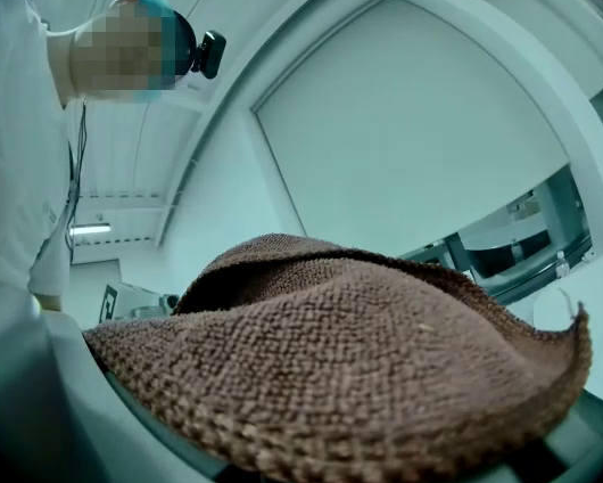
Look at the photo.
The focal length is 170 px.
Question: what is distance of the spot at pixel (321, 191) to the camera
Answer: 101.1cm

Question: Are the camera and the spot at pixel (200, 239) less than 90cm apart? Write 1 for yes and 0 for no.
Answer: 0

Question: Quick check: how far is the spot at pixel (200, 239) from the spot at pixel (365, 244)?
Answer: 168.0cm

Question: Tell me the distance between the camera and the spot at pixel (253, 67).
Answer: 98.2cm

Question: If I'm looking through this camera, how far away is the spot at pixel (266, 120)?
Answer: 118.9cm

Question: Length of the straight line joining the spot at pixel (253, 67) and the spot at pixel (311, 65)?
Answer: 51.9cm

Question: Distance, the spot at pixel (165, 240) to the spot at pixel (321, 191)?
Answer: 337.4cm

